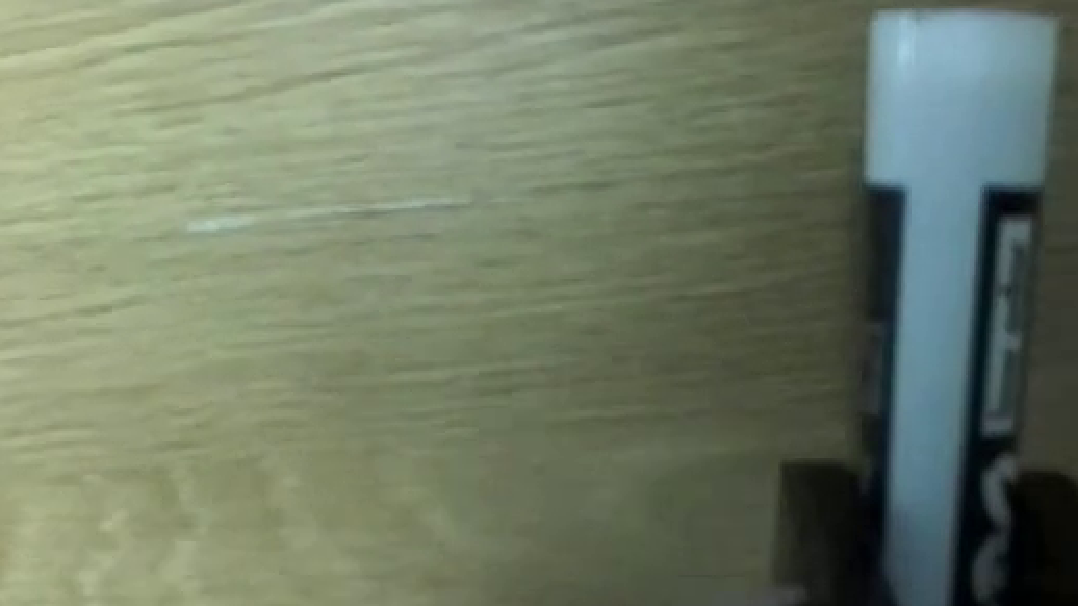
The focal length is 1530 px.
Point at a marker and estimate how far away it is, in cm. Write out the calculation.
Position in the image: (958, 63)
Endpoints: (867, 366), (1024, 377)
Apparent span = sqrt((1024 - 867)^2 + (377 - 366)^2) = 157 px
Actual span: about 1.6 cm
Depth = focal length * actual span / apparent span = 1530 * 1.6 / 157 = 15.6 cm
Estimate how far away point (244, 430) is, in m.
0.255
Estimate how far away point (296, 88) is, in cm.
23.7
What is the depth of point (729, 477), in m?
0.258
